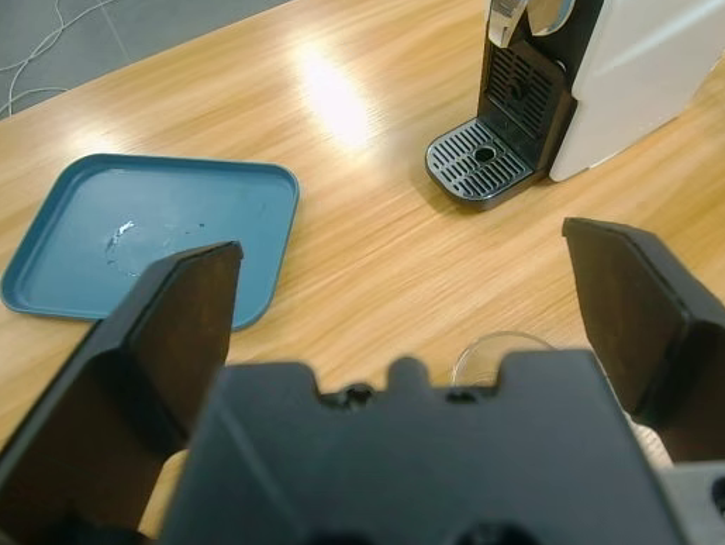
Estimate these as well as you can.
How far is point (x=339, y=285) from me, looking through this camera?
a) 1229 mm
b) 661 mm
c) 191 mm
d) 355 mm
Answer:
d) 355 mm
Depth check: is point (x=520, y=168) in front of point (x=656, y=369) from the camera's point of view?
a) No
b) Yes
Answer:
a) No
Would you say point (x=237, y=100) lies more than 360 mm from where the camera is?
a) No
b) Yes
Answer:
b) Yes
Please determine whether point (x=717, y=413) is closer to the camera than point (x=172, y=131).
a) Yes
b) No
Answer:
a) Yes
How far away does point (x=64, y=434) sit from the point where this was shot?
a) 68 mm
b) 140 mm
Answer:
a) 68 mm
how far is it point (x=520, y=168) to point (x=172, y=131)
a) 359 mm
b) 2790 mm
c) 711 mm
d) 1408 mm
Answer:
a) 359 mm
